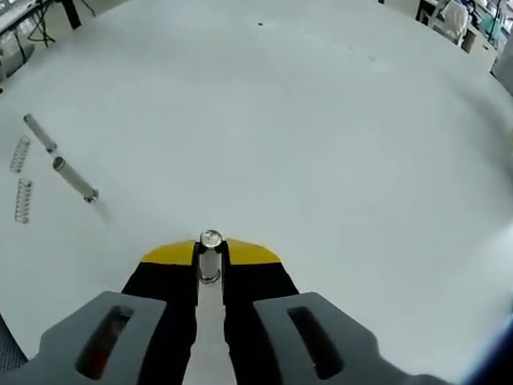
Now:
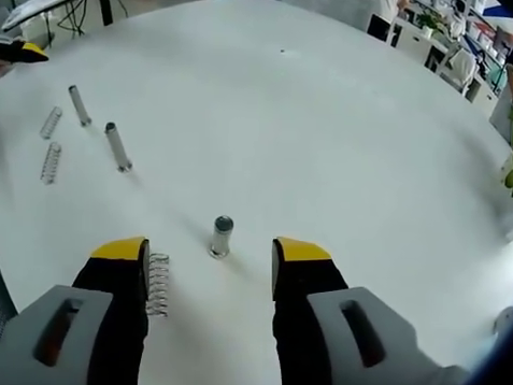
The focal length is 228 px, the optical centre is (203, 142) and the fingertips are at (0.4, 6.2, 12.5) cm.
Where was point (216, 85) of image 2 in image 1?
[189, 77]
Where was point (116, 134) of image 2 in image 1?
[70, 168]
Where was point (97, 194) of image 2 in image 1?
[69, 229]
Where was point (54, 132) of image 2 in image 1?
[24, 164]
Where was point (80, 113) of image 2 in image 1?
[43, 140]
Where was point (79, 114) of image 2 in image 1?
[42, 141]
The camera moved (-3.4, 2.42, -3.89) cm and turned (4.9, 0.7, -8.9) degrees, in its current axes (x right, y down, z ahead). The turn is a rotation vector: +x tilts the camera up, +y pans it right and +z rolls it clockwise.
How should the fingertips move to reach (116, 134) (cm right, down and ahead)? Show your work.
Match in image 1: (70, 168)
Lens distortion: too large to triangulate
Depth by eye ≈ 19.5 cm
Right of the camera ≈ -7.8 cm
Down from the camera ≈ -0.6 cm
Offset = (right, down, depth) - fingertips = (-7.8, -0.6, 19.5) - (0.4, 6.2, 12.5) = (-8.2, -6.8, 7.0) cm
Would closing now pinch that exact spot? no
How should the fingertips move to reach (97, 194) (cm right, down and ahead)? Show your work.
Match in image 1: (69, 229)
Lens distortion: too large to triangulate
Depth by eye ≈ 20.6 cm
Right of the camera ≈ -10.6 cm
Down from the camera ≈ 5.2 cm
Offset = (right, down, depth) - fingertips = (-10.6, 5.2, 20.6) - (0.4, 6.2, 12.5) = (-11.0, -1.0, 8.1) cm
Would closing now pinch that exact spot? no
